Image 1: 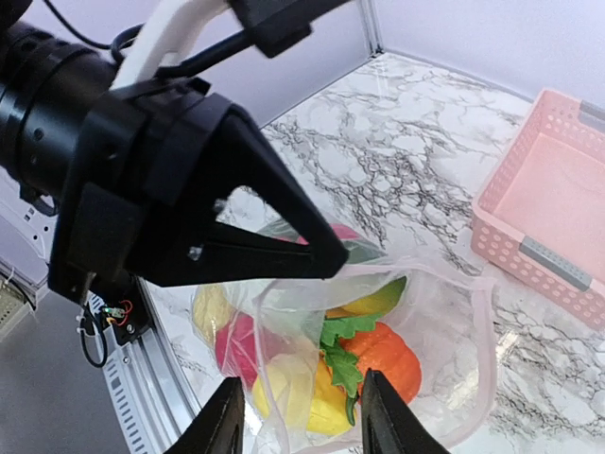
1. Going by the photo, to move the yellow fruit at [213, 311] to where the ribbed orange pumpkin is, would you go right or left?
right
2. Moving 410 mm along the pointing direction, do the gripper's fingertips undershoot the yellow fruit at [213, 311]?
no
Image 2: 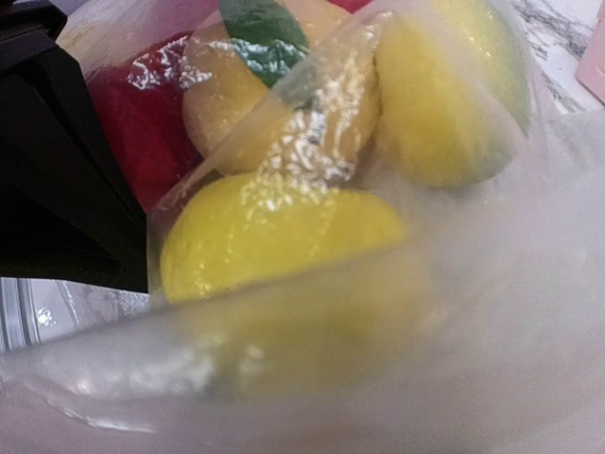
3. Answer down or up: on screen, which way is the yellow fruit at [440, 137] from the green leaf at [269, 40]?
down
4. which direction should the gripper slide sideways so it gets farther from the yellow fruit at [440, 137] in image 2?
left
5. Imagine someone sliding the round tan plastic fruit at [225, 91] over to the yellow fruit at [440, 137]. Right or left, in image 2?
right
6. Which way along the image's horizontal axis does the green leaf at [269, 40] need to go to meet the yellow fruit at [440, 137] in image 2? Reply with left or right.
right
